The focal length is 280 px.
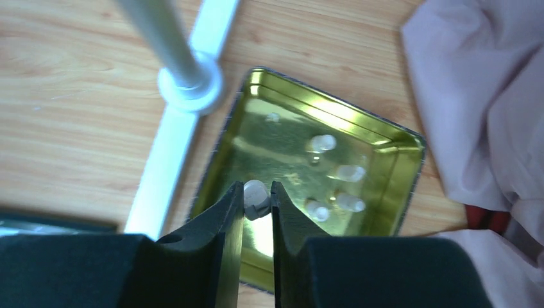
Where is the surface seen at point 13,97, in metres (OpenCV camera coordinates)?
(-0.246, -0.052, 0.262)

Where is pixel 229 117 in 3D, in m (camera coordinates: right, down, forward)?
(-0.033, -0.028, 0.227)

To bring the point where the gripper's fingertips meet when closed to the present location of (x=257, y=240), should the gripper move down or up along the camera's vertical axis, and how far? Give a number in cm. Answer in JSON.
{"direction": "down", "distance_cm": 6.8}

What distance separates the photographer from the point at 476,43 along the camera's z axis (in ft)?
0.917

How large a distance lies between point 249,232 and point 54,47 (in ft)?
0.867

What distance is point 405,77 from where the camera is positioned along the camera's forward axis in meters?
0.296

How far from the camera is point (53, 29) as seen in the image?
0.882 feet

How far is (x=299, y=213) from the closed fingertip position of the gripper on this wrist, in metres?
0.054

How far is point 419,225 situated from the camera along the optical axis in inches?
11.41

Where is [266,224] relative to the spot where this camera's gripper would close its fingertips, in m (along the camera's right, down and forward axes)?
(0.003, 0.052, 0.126)

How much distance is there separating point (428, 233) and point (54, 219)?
368 millimetres

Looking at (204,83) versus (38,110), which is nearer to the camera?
(204,83)

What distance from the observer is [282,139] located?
27.9cm

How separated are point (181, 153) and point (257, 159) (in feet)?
0.238

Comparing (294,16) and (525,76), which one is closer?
(525,76)

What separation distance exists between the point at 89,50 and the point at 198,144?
143 millimetres

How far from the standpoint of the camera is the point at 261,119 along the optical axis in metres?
0.278

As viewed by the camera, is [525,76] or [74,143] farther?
[74,143]

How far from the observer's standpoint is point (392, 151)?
285 millimetres

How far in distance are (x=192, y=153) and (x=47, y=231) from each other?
0.145m

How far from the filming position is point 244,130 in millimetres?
276

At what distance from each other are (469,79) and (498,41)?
0.059 m

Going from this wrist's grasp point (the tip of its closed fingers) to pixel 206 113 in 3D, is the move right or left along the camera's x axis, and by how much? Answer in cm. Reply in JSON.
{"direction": "left", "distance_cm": 5.6}

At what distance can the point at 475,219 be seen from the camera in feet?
0.938

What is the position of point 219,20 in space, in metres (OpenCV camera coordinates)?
(-0.048, -0.126, 0.262)
